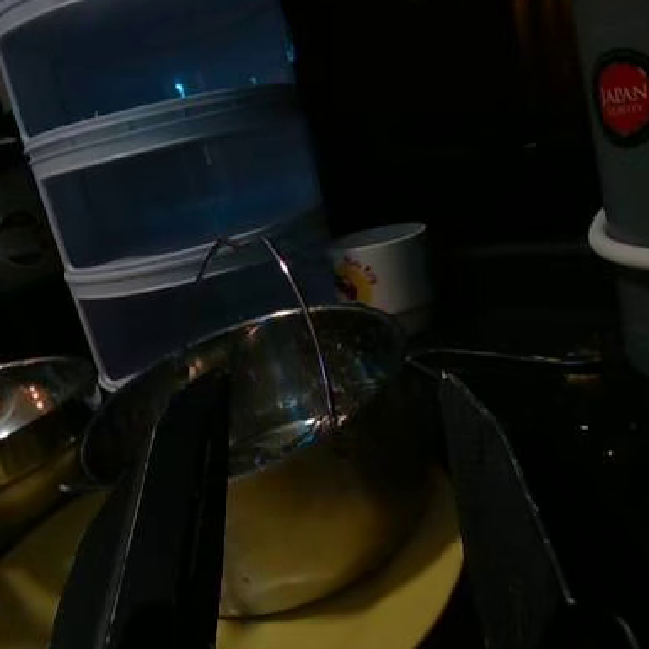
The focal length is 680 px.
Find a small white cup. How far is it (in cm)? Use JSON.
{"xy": [383, 265], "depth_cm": 53.1}
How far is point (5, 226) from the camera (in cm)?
77.5
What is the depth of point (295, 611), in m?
0.261
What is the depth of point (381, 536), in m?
0.266
